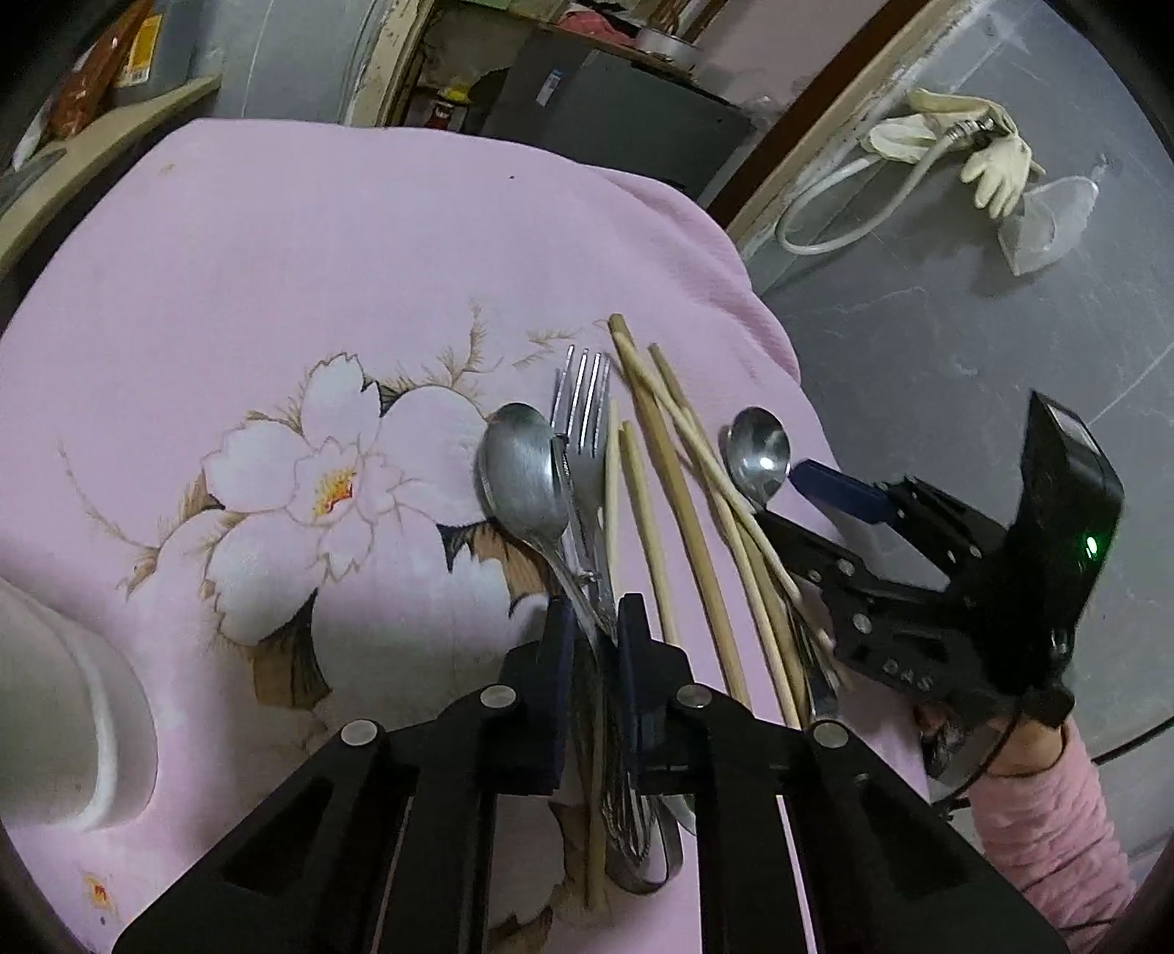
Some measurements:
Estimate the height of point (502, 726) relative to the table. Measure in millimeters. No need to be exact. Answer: 38 mm.
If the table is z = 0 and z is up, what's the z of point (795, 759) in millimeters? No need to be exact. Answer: 66 mm.
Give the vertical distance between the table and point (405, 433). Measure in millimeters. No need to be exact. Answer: 0 mm.
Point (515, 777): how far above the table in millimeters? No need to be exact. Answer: 43 mm.
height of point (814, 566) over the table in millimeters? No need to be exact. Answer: 20 mm.
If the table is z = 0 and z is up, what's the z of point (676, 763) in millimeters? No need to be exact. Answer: 54 mm.
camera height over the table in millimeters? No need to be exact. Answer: 120 mm.
